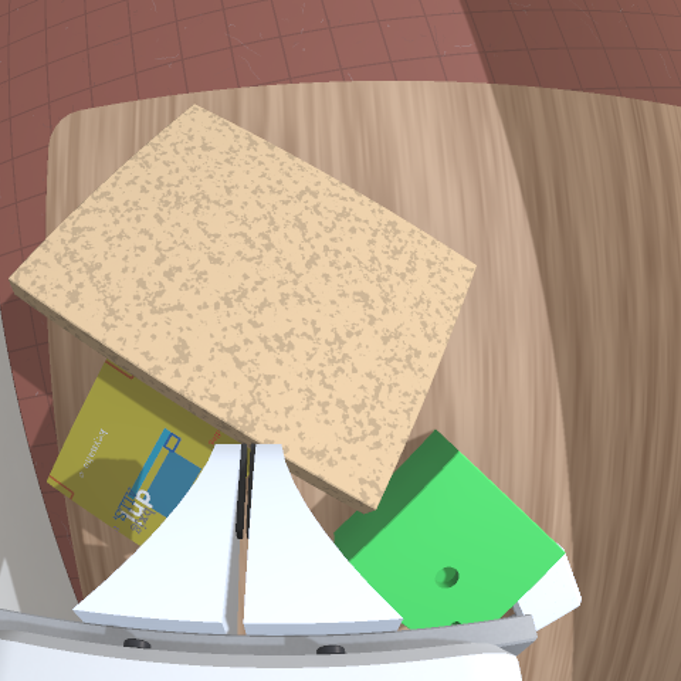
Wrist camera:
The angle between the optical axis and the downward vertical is 3°.
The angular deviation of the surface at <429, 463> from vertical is 0°.
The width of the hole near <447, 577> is 0.4in.
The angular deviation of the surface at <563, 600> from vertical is 90°.
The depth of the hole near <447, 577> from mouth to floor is 0.2in.
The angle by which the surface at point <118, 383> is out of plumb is 90°.
